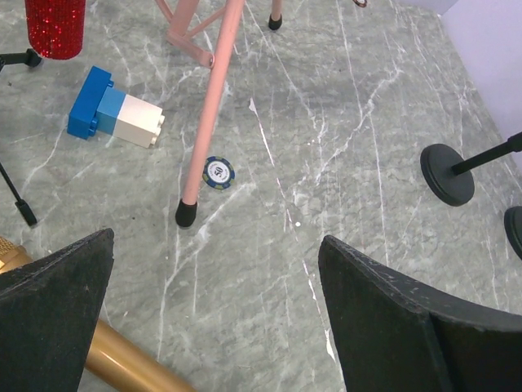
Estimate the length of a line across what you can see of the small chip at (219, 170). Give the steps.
True size ≈ 3.8 cm
Edge pixels: (215, 188), (222, 157)
Apparent size = √((222 - 215)² + (188 - 157)²) = 32 px
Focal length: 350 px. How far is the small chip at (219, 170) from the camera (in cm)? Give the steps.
Depth = focal length · true size / apparent size = 350 · 3.8 / 32 = 41.6 cm
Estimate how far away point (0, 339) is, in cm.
7.6
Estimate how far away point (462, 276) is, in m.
0.512
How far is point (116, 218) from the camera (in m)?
0.332
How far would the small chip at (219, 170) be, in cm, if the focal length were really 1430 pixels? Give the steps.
Depth = focal length · true size / apparent size = 1430 · 3.8 / 32 = 169.8 cm
